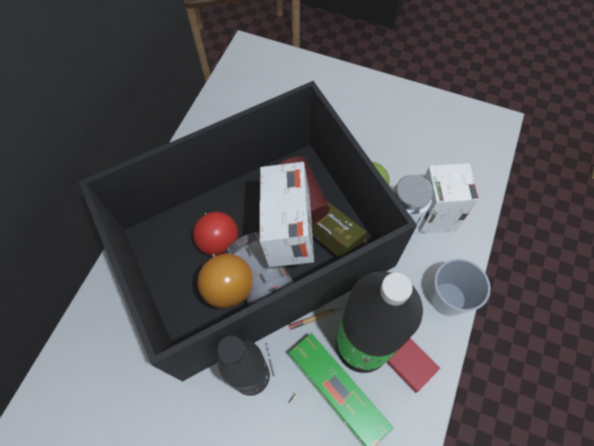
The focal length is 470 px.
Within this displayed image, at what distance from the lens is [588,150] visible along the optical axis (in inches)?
74.71

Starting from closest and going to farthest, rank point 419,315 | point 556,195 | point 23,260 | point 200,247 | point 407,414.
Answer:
point 419,315 → point 407,414 → point 200,247 → point 23,260 → point 556,195

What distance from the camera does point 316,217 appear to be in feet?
2.52

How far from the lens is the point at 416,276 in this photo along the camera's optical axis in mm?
814

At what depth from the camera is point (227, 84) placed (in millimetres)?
998

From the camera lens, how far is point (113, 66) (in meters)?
0.91

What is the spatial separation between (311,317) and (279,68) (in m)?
0.54

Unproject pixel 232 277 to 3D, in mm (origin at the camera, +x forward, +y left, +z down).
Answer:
(669, 91, 77)

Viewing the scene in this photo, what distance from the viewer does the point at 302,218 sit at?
2.075ft

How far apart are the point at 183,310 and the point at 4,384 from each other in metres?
0.44

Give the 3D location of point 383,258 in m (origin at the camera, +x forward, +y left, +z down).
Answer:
(0.732, -0.134, 0.055)

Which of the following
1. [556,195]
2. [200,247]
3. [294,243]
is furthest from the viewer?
[556,195]

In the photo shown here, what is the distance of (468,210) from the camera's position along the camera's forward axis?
2.529ft

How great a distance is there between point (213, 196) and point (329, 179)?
0.719ft

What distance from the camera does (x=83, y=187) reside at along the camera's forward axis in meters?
0.70

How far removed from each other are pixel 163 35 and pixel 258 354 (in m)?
0.76

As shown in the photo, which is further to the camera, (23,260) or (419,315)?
(23,260)

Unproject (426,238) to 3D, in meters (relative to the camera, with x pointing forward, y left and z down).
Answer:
(0.844, -0.231, 0.027)

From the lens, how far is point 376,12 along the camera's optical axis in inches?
84.49

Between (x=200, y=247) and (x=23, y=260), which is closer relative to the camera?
(x=200, y=247)

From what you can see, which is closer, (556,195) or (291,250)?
(291,250)

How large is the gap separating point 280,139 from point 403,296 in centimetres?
46.6

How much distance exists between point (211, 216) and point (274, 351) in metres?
0.24
